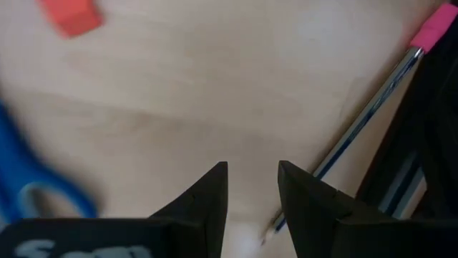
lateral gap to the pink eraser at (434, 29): 10.0 cm to the right
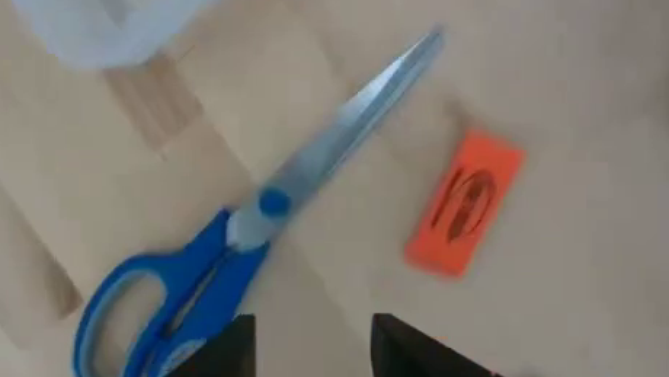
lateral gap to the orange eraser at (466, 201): 5.7 cm to the right
